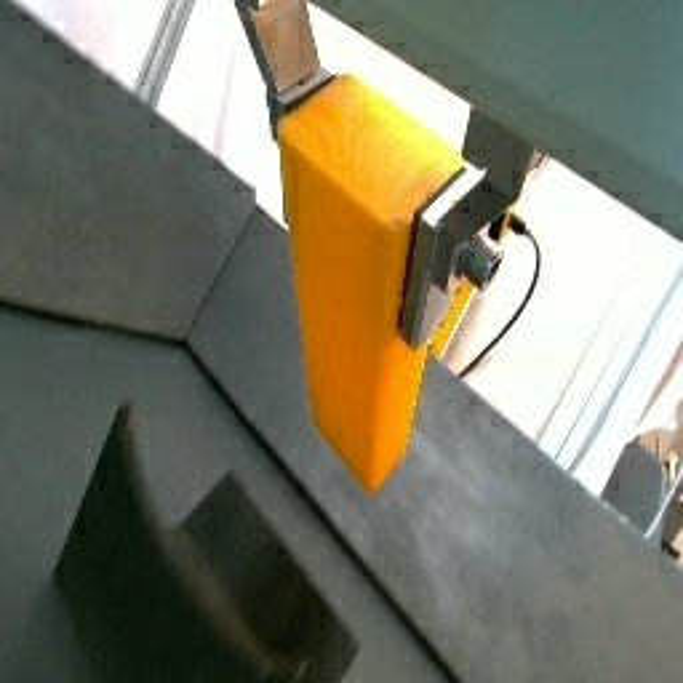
What depth would a depth sensor at the camera report for the spot at pixel [532, 460]? A rough figure will do. Reply in plain English. Roughly 17 inches.
Relative to the camera, is the spot at pixel [89, 33] nearer than the spot at pixel [286, 622]? Return a boolean. false
Out of the spot at pixel [588, 396] and the spot at pixel [41, 524], which one is the farther away? Reply in plain English. That would be the spot at pixel [588, 396].
please estimate depth for the spot at pixel [617, 300]
A rough figure will do. Reply in plain English. Around 19 inches.
If I'm looking through this camera, how far away is the spot at pixel [174, 292]? A rough figure will do. Reply in plain English. That's 19 inches.
What distance is there between the spot at pixel [286, 622] and the spot at pixel [617, 300]? A rough figure will do. Reply in plain English. 19 inches
dist the spot at pixel [174, 292] to the spot at pixel [532, 460]? A rough figure will do. Reply in plain English. Approximately 16 inches.
